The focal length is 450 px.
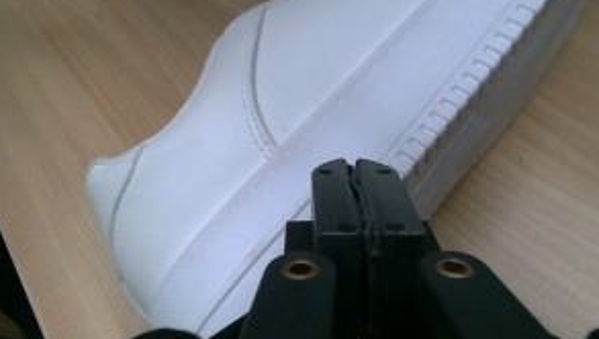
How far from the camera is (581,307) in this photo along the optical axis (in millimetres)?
168

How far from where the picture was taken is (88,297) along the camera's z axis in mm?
220

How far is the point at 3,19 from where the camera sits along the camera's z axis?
1.241ft

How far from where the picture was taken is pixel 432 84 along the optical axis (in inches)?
5.02

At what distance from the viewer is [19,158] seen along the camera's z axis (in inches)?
11.16

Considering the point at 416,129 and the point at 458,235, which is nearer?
the point at 416,129

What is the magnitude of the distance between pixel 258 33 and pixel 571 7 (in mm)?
116

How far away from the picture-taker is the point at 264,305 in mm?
62

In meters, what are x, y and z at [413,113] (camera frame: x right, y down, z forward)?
(0.033, -0.016, 0.126)

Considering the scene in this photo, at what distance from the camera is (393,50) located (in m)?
0.135

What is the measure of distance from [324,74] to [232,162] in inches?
1.55

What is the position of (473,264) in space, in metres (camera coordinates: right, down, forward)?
(0.028, 0.015, 0.070)

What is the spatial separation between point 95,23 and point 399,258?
345mm

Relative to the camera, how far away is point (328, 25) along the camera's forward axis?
146 millimetres

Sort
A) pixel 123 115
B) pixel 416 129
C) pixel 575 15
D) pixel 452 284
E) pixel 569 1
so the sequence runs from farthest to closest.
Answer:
pixel 123 115
pixel 575 15
pixel 569 1
pixel 416 129
pixel 452 284

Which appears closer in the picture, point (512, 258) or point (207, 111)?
point (207, 111)

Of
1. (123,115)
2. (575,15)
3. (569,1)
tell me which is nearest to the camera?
(569,1)

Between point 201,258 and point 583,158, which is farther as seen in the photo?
point 583,158

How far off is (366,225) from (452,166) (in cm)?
8.7

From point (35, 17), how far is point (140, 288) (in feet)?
1.066

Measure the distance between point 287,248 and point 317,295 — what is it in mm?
22

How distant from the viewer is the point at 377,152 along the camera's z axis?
0.124 metres

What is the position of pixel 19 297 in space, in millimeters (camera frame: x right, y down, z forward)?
(-198, 91, 321)
